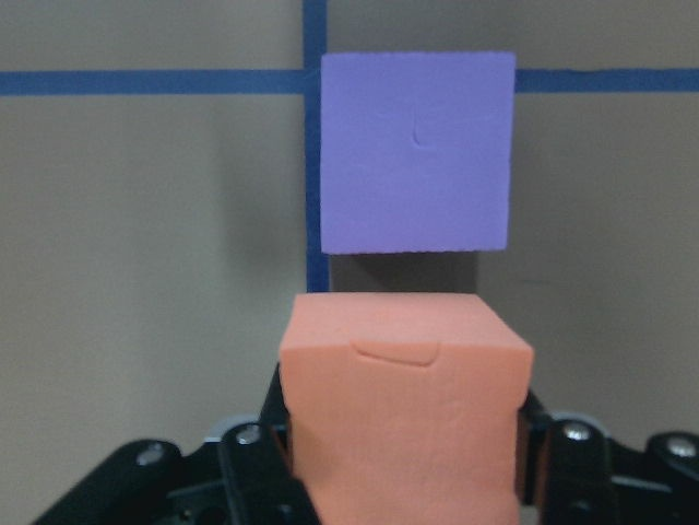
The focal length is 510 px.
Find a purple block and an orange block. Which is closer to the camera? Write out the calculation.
Purple block: at (416, 123), depth ≈ 15.2 cm
Orange block: at (404, 385), depth ≈ 12.3 cm
Comparison: 12.3 < 15.2
Closer to the camera: orange block
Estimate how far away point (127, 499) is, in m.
0.090
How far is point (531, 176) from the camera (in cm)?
21.7
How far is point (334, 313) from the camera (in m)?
0.145
